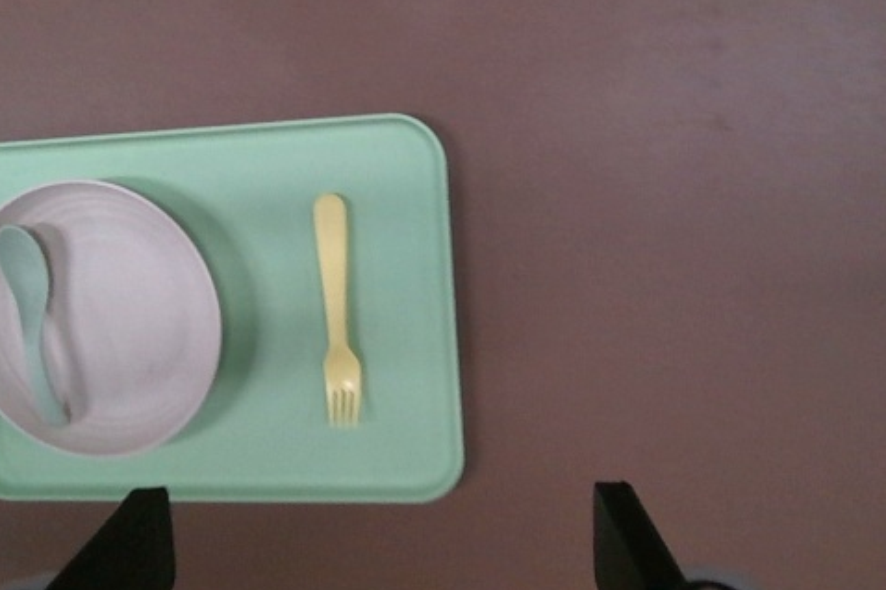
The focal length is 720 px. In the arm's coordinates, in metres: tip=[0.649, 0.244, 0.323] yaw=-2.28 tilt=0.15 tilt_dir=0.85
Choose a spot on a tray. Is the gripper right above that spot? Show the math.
Tray: pixel (399, 323)
Where the gripper would land: (482, 268)
Offset right in the image ~ -0.056 m
Offset up in the image ~ -0.038 m
Image right, in the arm's axes = (cos(yaw), sin(yaw)) = (cos(-2.28), sin(-2.28)) = (-0.651, -0.759)
Image up, in the arm's axes = (-sin(yaw), cos(yaw)) = (0.759, -0.651)
Move = offset right * image right + offset up * image up = -0.056 * (-0.651, -0.759) + (-0.038) * (0.759, -0.651) = (0.008, 0.067) m
Target = tip + move = (0.649, 0.244) + (0.008, 0.067) = (0.657, 0.311) m
Distance to move = sqrt(0.008**2 + 0.067**2) = 0.067 m
Lined up (within 0.02 m)? 0.067 >= 0.02, so no
